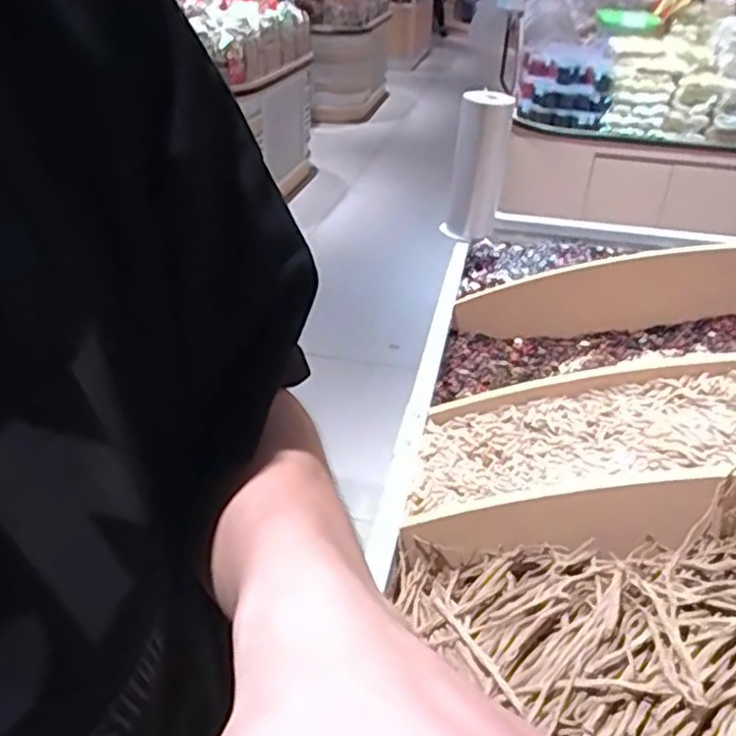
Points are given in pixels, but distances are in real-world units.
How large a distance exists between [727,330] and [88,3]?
1015mm

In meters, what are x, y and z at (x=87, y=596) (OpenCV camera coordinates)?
(-0.084, 0.069, 0.210)

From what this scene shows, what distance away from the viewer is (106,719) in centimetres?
21.4

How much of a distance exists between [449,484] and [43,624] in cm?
60.7

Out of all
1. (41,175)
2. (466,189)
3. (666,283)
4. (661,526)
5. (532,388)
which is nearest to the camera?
(41,175)

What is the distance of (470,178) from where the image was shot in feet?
4.230

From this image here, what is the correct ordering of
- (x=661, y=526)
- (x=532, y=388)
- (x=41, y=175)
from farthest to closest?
(x=532, y=388) > (x=661, y=526) > (x=41, y=175)

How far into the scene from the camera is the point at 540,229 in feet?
4.950

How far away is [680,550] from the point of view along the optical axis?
63.0 cm

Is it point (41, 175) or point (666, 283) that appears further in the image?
point (666, 283)

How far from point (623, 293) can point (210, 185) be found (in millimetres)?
981

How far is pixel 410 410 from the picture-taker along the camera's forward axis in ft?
2.919

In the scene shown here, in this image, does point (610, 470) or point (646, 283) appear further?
point (646, 283)

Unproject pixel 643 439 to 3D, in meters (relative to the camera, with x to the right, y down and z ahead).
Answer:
(0.284, 0.074, 0.723)

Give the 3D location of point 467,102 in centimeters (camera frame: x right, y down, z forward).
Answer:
(18.0, -47.9, 126.5)

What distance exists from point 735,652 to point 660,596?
0.211ft

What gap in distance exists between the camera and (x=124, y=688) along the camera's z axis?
220 millimetres

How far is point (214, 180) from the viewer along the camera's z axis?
262 millimetres

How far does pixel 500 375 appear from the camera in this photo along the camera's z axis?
43.22 inches

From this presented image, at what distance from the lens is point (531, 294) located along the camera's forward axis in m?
1.281

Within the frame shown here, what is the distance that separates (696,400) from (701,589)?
0.245 metres

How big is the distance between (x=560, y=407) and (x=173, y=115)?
64.9 centimetres

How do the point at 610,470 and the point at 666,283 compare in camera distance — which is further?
the point at 666,283
